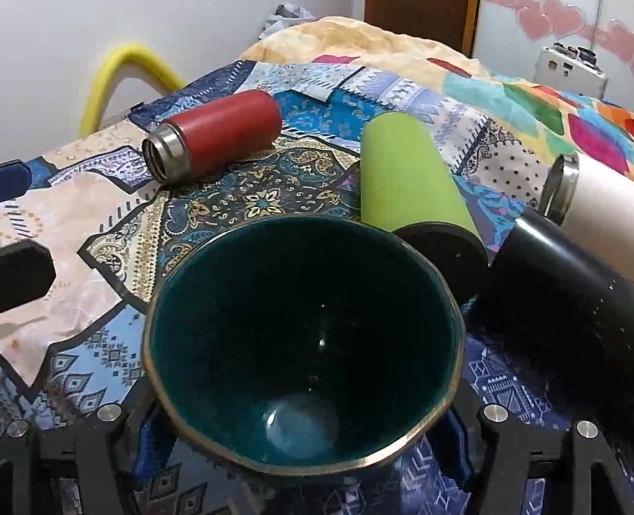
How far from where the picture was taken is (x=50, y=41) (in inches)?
27.36

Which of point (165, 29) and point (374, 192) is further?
point (165, 29)

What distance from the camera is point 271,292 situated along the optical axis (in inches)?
4.40

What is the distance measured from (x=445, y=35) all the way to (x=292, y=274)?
2.75m

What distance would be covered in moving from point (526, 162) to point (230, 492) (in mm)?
527

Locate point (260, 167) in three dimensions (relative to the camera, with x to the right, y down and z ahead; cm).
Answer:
(-5.1, -8.1, 29.8)

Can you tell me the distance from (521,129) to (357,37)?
466 mm

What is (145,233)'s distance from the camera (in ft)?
0.69

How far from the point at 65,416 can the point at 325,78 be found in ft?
1.88

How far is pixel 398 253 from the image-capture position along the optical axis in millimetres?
93

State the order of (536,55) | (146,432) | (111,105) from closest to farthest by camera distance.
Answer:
(146,432)
(111,105)
(536,55)

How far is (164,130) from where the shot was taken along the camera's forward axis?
241mm

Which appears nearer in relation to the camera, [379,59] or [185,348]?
[185,348]

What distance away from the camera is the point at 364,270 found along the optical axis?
4.11 inches

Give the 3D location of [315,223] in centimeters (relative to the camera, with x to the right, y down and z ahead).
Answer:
(-0.1, -1.0, 10.2)

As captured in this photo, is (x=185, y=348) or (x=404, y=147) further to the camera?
(x=404, y=147)

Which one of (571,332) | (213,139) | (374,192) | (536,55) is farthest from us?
(536,55)

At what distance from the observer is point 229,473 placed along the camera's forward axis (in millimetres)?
119

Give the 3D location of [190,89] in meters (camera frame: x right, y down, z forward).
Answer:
(-0.277, -0.375, 0.660)

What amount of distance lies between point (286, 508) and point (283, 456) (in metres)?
0.03

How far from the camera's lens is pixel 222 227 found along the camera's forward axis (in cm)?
23.4

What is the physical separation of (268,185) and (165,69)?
4.171 feet

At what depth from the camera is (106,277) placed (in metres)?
0.19
